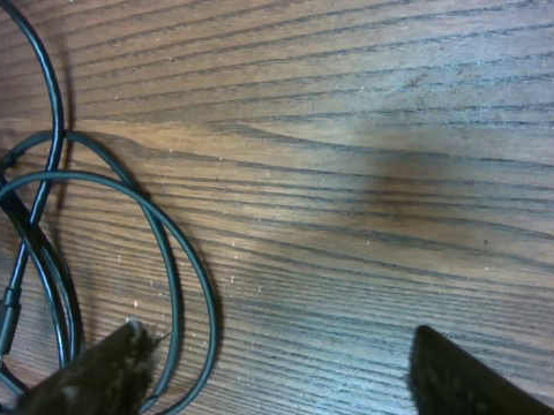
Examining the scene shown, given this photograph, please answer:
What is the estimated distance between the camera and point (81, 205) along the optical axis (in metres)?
0.183

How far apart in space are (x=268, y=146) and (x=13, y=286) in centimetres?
14.9

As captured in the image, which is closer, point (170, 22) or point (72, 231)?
point (170, 22)

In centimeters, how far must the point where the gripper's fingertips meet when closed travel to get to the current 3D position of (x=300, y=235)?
5.8

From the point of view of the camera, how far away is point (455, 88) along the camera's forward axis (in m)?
0.124

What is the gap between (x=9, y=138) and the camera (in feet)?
0.637

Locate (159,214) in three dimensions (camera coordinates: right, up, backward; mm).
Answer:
(-51, -3, -164)

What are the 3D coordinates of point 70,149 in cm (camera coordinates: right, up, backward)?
(-9.9, 2.8, -18.1)

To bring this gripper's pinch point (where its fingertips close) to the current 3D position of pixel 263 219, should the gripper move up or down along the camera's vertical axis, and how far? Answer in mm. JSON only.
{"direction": "up", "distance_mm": 29}

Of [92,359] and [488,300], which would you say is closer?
[92,359]

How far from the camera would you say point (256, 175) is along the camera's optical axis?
0.495 ft

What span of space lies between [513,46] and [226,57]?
10.2 centimetres

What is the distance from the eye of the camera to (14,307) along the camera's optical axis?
0.188 m

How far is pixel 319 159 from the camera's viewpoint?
0.465 feet

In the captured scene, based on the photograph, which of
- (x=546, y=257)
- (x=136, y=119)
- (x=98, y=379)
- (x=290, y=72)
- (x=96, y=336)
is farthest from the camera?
(x=96, y=336)

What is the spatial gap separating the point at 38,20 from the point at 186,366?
178mm

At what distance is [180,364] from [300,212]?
0.093 m

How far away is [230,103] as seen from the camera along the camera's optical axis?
0.151 meters

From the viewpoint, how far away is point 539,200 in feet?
0.390

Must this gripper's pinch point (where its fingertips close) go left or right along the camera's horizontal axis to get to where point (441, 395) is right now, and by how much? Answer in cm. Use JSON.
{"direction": "right", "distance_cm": 3.2}

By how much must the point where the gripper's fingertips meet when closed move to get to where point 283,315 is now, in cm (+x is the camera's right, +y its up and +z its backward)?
(0.0, -1.0, -5.9)

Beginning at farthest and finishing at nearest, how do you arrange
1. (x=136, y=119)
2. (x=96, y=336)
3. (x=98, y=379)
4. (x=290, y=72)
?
(x=96, y=336) > (x=136, y=119) > (x=290, y=72) > (x=98, y=379)

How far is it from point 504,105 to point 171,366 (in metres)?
0.171

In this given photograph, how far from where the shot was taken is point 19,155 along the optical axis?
0.628 feet

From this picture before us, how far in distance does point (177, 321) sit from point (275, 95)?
107mm

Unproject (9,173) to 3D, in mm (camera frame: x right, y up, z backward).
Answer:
(-139, 18, -197)
